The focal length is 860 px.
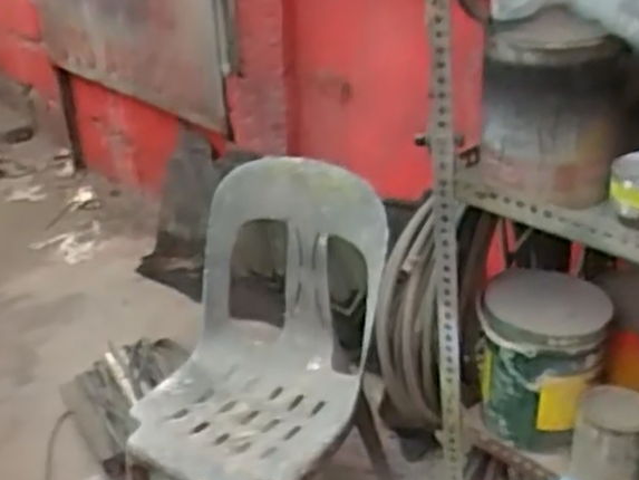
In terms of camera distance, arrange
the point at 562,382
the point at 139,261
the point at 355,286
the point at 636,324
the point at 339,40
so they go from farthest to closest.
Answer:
the point at 139,261 → the point at 355,286 → the point at 339,40 → the point at 636,324 → the point at 562,382

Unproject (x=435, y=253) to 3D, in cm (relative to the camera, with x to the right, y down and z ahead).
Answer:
(15.3, 1.8, 114.6)

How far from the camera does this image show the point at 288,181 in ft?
4.878

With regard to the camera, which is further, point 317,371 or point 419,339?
point 317,371

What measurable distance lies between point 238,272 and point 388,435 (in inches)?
25.80

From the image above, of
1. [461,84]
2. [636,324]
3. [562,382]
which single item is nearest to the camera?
[562,382]

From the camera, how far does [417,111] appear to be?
1820 millimetres

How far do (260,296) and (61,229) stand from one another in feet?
2.821

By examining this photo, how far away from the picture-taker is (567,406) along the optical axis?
1.150m

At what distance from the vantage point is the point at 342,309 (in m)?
2.124

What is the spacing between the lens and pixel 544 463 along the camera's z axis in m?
1.161

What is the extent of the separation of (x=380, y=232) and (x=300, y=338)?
0.998ft

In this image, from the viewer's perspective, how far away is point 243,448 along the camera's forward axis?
57.24 inches

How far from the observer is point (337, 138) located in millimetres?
2003

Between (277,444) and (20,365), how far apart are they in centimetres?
104.9

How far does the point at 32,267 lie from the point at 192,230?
526 mm

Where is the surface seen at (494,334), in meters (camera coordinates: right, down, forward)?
(0.227, 0.122, 1.129)

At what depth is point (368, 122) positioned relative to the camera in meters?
1.912

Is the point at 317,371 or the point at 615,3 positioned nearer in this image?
the point at 615,3

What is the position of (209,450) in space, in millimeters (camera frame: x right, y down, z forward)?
(-188, 357, 1459)

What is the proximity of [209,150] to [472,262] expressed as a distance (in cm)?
136.6

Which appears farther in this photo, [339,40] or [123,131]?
[123,131]

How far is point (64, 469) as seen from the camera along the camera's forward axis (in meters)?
1.975
